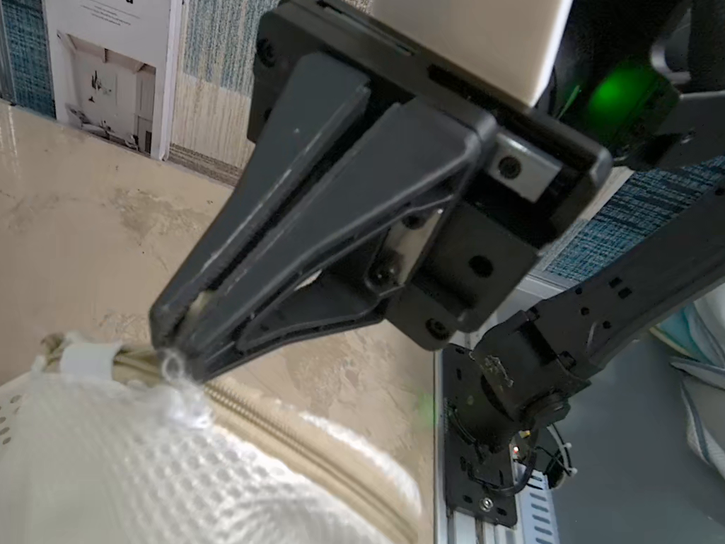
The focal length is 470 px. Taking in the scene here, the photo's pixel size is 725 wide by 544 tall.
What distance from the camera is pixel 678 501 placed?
60.6 centimetres

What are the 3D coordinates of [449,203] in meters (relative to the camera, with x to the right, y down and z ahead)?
(0.020, -0.016, 0.129)

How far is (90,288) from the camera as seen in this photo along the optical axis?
47.9 cm

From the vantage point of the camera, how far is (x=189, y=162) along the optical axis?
72.4cm

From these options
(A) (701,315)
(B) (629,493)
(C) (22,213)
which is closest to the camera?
(C) (22,213)

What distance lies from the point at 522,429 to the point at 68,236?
540mm

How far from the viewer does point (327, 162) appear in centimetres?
12.7

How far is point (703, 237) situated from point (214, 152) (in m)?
0.579

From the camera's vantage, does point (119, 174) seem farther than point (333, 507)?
Yes

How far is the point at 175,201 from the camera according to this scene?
624mm

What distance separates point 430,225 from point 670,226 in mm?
365

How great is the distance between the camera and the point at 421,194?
122 mm

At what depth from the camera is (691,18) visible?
0.198m

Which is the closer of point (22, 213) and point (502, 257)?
point (502, 257)

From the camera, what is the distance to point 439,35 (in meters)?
0.134

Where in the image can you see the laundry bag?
(190,506)

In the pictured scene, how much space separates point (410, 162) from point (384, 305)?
0.049 m

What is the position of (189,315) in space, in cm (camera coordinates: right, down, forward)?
(-4.1, 0.9, 10.4)
